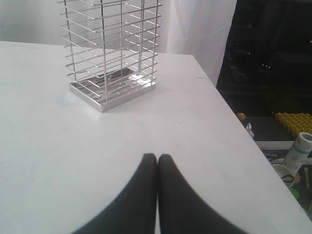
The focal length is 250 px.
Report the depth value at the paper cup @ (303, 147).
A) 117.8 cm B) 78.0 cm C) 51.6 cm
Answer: C
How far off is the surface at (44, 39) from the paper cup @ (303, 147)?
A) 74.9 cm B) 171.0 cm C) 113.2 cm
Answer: A
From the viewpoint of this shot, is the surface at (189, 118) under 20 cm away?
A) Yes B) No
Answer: B
